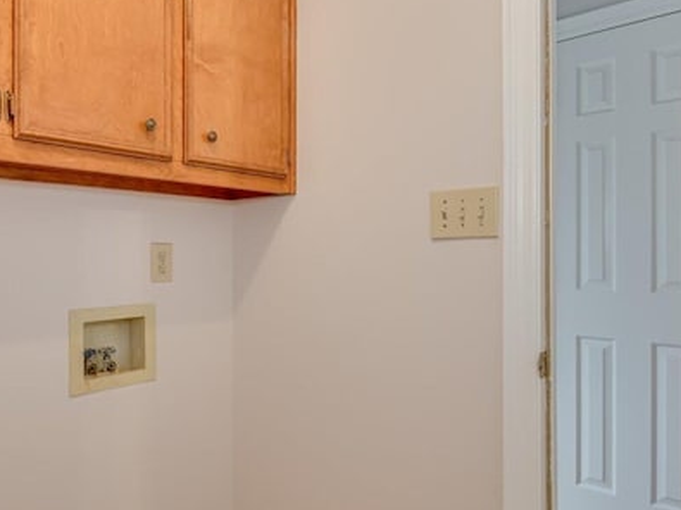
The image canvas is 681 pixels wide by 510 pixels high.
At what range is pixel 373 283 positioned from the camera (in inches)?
60.8

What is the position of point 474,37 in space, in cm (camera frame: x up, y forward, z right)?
(56, 135, 34)

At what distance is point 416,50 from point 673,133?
1.22m

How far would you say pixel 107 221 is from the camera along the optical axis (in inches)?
58.8

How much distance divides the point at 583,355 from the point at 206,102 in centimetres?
186

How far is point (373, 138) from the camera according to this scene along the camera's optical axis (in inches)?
60.3

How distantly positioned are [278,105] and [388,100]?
368mm

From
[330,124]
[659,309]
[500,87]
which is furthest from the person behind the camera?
[659,309]

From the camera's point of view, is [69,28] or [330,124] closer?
[69,28]

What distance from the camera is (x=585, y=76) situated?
90.0 inches

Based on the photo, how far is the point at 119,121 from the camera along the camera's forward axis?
121cm

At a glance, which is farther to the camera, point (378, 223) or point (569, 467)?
point (569, 467)

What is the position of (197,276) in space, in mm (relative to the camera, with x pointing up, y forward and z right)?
(-73, 1756, -501)

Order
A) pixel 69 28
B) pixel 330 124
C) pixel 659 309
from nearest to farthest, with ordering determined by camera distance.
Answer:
pixel 69 28, pixel 330 124, pixel 659 309

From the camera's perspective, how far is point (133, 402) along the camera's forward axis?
158 centimetres

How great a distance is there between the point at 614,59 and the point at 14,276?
91.8 inches

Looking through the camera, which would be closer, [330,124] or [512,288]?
[512,288]

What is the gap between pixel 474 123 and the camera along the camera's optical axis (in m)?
1.35

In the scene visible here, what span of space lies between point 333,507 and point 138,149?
122 cm

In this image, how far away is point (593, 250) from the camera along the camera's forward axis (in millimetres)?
2284

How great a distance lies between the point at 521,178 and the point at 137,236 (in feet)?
3.66

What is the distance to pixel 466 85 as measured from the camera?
1.36 m

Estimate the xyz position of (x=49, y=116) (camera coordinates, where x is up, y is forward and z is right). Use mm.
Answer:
(310, 1079, -651)
